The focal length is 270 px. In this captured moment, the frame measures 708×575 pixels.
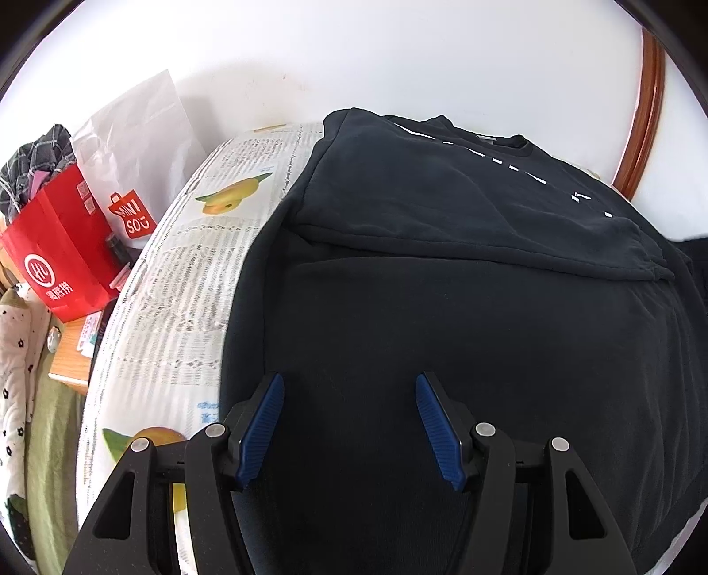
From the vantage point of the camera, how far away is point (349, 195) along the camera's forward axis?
0.191 metres

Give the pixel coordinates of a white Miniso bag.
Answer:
(132,145)

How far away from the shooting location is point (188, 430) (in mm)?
112

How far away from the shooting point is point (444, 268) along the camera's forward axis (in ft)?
0.524

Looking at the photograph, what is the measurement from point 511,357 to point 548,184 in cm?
28.7

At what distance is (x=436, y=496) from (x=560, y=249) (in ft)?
0.686

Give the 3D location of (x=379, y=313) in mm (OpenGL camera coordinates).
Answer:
(16, -4, -145)

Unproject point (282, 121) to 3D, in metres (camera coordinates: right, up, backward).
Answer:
(-0.118, 0.323, -0.386)

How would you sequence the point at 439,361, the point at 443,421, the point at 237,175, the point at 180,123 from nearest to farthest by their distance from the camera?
the point at 443,421
the point at 439,361
the point at 237,175
the point at 180,123

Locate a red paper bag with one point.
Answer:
(53, 266)

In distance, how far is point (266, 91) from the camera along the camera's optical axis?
13.23 inches

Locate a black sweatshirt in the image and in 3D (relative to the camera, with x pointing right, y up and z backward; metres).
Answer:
(442, 300), at (0.053, 0.003, -0.149)

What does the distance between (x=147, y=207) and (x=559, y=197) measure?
0.593 meters

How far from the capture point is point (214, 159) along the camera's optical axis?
0.313 m

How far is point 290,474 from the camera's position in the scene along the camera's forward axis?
0.326 ft

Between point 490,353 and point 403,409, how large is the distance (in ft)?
0.197

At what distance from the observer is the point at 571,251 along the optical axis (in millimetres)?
175

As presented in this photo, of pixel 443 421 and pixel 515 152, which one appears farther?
pixel 515 152

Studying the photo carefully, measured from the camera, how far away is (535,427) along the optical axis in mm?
109

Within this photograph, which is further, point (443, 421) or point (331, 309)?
point (331, 309)
